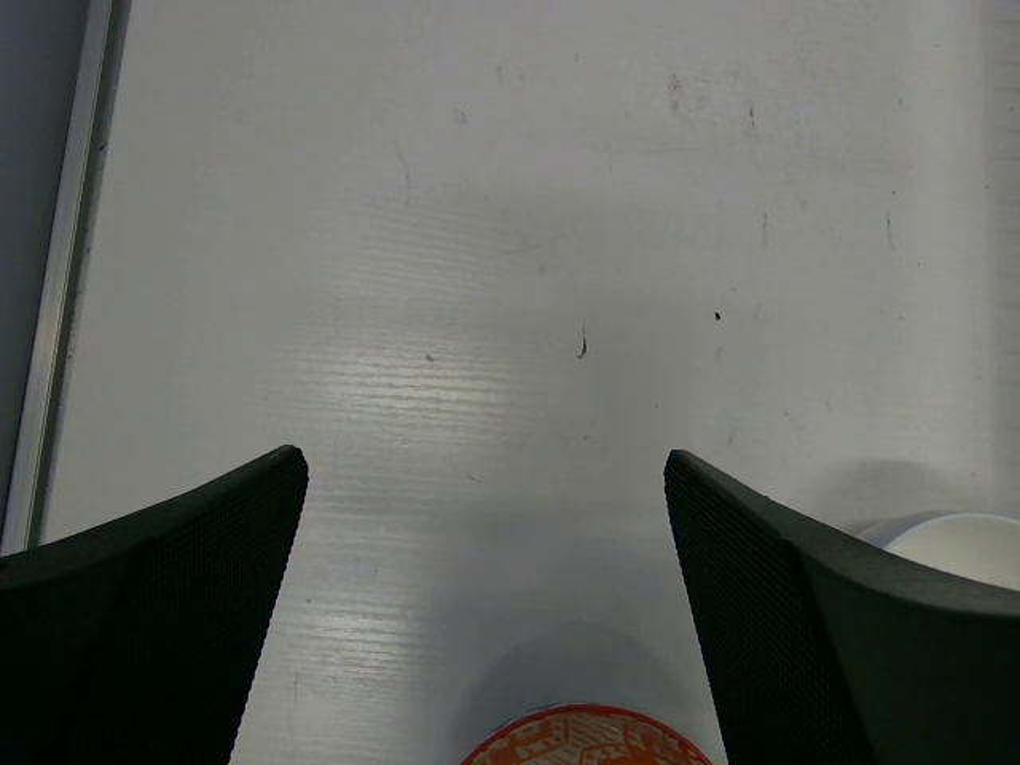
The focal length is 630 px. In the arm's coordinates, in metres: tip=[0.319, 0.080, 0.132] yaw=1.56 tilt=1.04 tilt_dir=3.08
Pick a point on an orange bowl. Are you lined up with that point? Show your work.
Orange bowl: pixel (585, 733)
Spot straight below the gripper: (470, 470)
Error right in the picture ≈ 0.041 m
Error up in the picture ≈ -0.092 m
Picture right, in the arm's axes = (cos(yaw), sin(yaw)) = (cos(1.56), sin(1.56)) = (0.011, 1.000)
Picture up, in the arm's axes = (-sin(yaw), cos(yaw)) = (-1.000, 0.011)
Move = error right × picture right + error up × picture up = 0.041 × (0.011, 1.000) + (-0.092) × (-1.000, 0.011) = (0.092, 0.040) m
Target = tip + move = (0.319, 0.080) + (0.092, 0.040) = (0.411, 0.120) m
Distance to move = √(0.092² + 0.040²) = 0.100 m
Lined up (within 0.02 m)? 0.100 ≥ 0.02, so no
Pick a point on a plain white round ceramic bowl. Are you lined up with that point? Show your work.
Plain white round ceramic bowl: pixel (976, 545)
Spot straight below the gripper: (470, 470)
Error right in the picture ≈ 0.198 m
Error up in the picture ≈ -0.028 m
Picture right, in the arm's axes = (cos(yaw), sin(yaw)) = (cos(1.56), sin(1.56)) = (0.011, 1.000)
Picture up, in the arm's axes = (-sin(yaw), cos(yaw)) = (-1.000, 0.011)
Move = error right × picture right + error up × picture up = 0.198 × (0.011, 1.000) + (-0.028) × (-1.000, 0.011) = (0.030, 0.198) m
Target = tip + move = (0.319, 0.080) + (0.030, 0.198) = (0.349, 0.278) m
Distance to move = √(0.030² + 0.198²) = 0.200 m
Lined up (within 0.02 m)? 0.200 ≥ 0.02, so no
